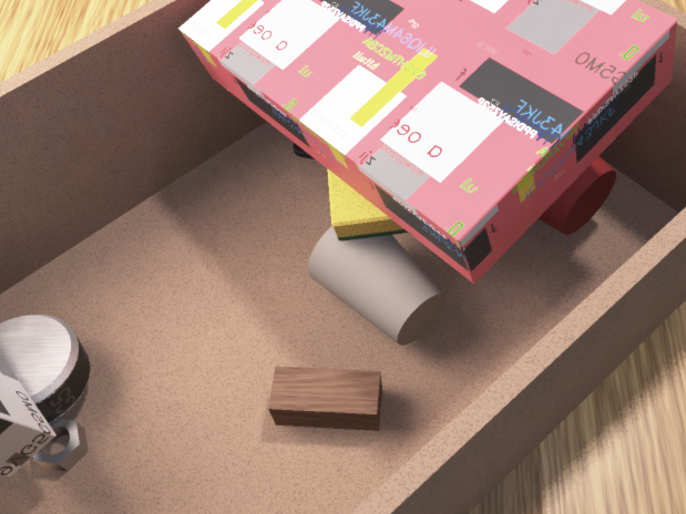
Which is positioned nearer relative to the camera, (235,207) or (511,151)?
(511,151)

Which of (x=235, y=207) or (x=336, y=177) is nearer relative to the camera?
(x=336, y=177)

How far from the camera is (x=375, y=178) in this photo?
460 mm

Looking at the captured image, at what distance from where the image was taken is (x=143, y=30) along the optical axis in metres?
0.57

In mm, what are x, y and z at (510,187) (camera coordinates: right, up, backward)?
(95, 39, -425)

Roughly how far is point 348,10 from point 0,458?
37.2 centimetres

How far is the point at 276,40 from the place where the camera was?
1.772 ft

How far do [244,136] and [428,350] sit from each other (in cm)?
28.1

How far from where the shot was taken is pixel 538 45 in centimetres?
46.7

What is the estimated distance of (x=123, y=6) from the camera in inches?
33.23

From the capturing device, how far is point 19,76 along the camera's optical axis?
0.54 metres

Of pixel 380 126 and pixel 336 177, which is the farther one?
pixel 336 177

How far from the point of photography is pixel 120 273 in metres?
0.65

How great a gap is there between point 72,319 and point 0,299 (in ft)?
0.22

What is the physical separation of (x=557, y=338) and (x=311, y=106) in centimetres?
22.2

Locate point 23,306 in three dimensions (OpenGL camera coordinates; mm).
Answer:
(-261, -40, -638)

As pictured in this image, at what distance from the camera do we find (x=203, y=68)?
0.63 metres

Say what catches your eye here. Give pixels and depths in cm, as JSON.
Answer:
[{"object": "box", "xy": [443, 94], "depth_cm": 47.1}, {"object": "nut", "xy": [71, 450], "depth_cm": 54.7}, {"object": "block", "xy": [326, 398], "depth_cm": 53.3}, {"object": "cup", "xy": [378, 284], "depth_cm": 54.6}]
